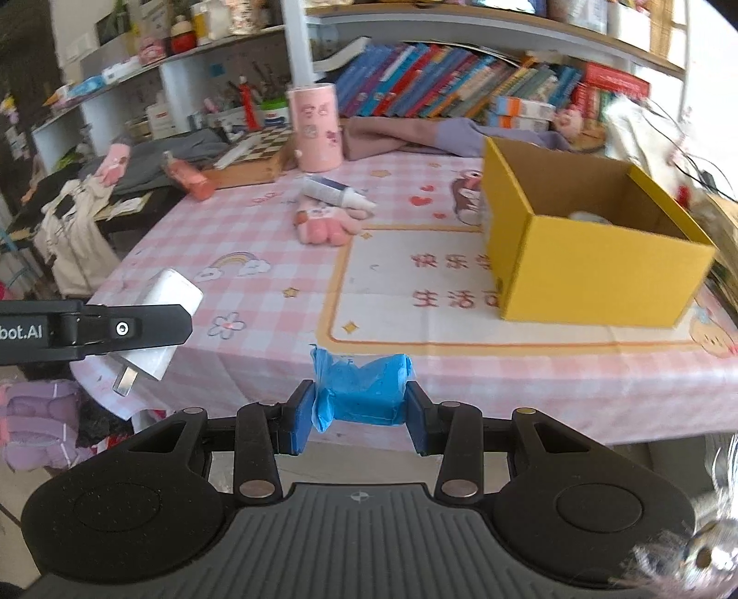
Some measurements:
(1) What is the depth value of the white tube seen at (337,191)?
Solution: 0.459 meters
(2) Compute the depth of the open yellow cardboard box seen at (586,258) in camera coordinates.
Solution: 0.246 meters
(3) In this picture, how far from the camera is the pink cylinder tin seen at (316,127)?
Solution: 0.546 meters
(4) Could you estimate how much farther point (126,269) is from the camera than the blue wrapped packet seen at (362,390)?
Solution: 0.314 meters
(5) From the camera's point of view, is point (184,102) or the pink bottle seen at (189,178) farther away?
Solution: point (184,102)
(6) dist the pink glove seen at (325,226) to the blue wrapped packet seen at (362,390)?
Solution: 0.336 meters
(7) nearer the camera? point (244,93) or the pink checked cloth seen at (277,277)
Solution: the pink checked cloth seen at (277,277)
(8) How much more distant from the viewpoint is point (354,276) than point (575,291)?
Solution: 0.106 meters
